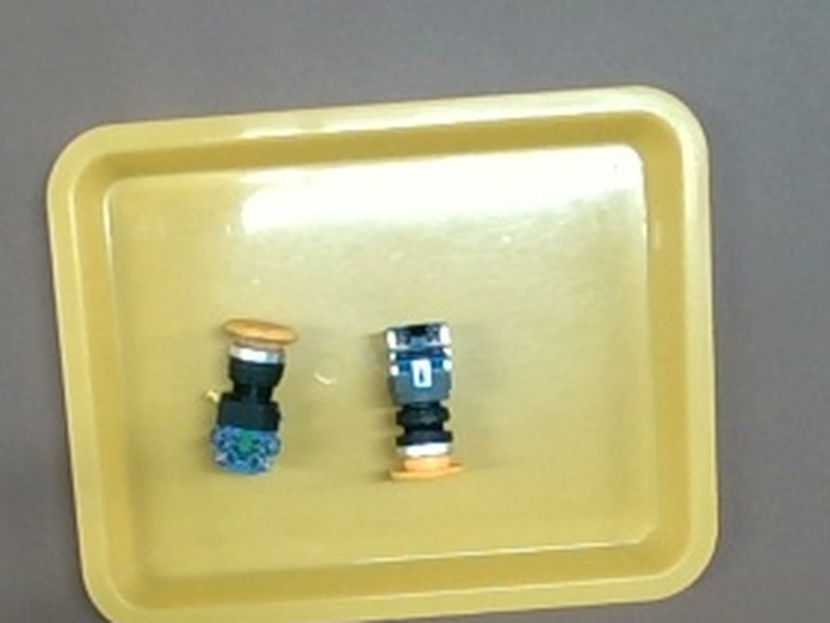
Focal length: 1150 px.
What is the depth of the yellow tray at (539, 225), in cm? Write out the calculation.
Actual size ≈ 33.0 cm
Opposite edges: (66, 384), (709, 338)
Apparent size = √((709 - 66)² + (384 - 338)²) = 645 px
Distance = focal length · actual size / apparent size = 1150 · 33.0 / 645 = 58.8 cm
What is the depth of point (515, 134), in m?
0.59
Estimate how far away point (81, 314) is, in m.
0.59
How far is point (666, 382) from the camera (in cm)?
60.1
